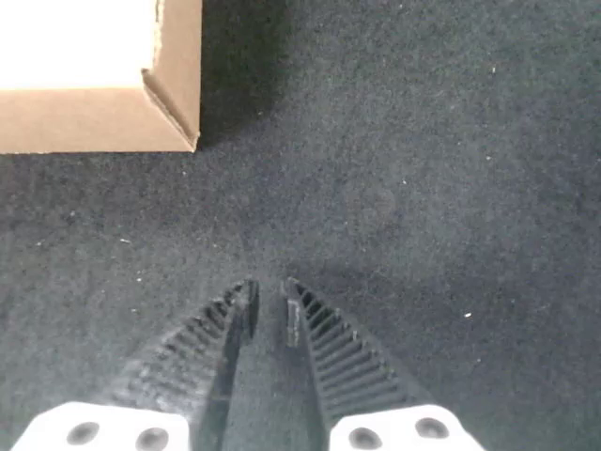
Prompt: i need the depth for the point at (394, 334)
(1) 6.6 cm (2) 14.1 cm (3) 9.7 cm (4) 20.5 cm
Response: 2

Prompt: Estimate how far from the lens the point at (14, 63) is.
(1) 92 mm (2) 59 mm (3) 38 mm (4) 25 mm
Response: 1

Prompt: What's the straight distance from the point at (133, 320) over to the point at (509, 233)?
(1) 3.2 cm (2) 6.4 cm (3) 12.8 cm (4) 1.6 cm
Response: 3

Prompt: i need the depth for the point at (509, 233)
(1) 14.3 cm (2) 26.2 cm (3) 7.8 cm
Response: 1

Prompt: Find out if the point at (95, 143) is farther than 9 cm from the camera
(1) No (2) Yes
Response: 2

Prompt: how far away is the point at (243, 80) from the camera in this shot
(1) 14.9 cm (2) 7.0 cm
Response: 1

